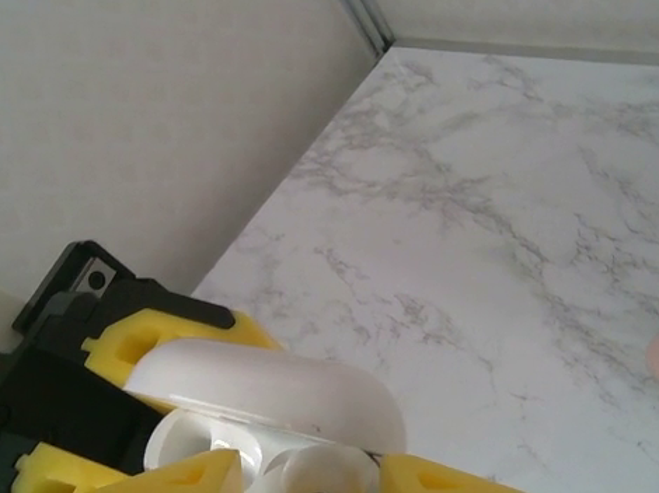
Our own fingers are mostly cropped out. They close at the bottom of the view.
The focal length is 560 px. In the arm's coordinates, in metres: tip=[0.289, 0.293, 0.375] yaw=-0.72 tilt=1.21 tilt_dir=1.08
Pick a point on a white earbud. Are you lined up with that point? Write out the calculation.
White earbud: at (316, 492)
Going straight down, the gripper lands at: (333, 488)
Offset right in the picture ~ -0.004 m
Offset up in the picture ~ 0.000 m
Picture right, in the arm's axes = (cos(yaw), sin(yaw)) = (cos(-0.72), sin(-0.72)) = (0.752, -0.659)
Picture up, in the arm's axes = (-sin(yaw), cos(yaw)) = (0.659, 0.752)
Move = offset right * picture right + offset up * picture up = -0.004 * (0.752, -0.659) + 0.000 * (0.659, 0.752) = (-0.003, 0.003) m
Target = tip + move = (0.289, 0.293) + (-0.003, 0.003) = (0.286, 0.296) m
Distance to move = sqrt((-0.003)**2 + 0.003**2) = 0.004 m
Lined up (within 0.02 m)? 0.004 < 0.02, so yes
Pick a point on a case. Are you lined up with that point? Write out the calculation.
Case: at (267, 387)
Going straight down, the gripper lands at: (333, 488)
Offset right in the picture ~ -0.005 m
Offset up in the picture ~ 0.014 m
Picture right, in the arm's axes = (cos(yaw), sin(yaw)) = (cos(-0.72), sin(-0.72)) = (0.752, -0.659)
Picture up, in the arm's axes = (-sin(yaw), cos(yaw)) = (0.659, 0.752)
Move = offset right * picture right + offset up * picture up = -0.005 * (0.752, -0.659) + 0.014 * (0.659, 0.752) = (0.005, 0.014) m
Target = tip + move = (0.289, 0.293) + (0.005, 0.014) = (0.294, 0.307) m
Distance to move = sqrt(0.005**2 + 0.014**2) = 0.015 m
Lined up (within 0.02 m)? 0.015 < 0.02, so yes
